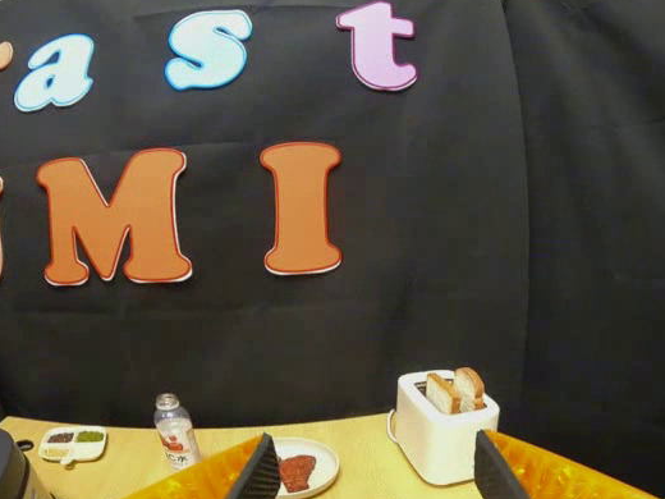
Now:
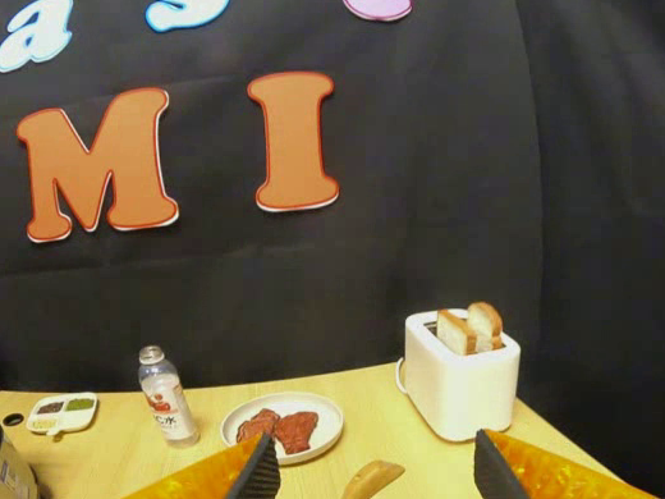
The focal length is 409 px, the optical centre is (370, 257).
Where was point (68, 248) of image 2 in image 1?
[84, 293]
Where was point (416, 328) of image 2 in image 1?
[407, 387]
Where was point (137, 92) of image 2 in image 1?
[156, 151]
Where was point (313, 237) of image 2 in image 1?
[316, 298]
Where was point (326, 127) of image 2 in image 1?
[332, 197]
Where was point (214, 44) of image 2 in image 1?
[230, 107]
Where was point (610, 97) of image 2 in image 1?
[598, 170]
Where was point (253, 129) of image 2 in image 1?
[264, 196]
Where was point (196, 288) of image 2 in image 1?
[205, 339]
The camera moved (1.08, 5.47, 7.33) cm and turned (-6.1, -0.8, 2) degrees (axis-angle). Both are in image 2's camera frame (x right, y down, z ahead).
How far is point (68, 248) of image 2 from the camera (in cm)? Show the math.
Match in image 1: (84, 293)
Lens distortion: too large to triangulate
Depth ≈ 68.7 cm
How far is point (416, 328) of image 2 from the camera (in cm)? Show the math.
Match in image 1: (407, 387)
Lens distortion: too large to triangulate
Depth ≈ 61.9 cm
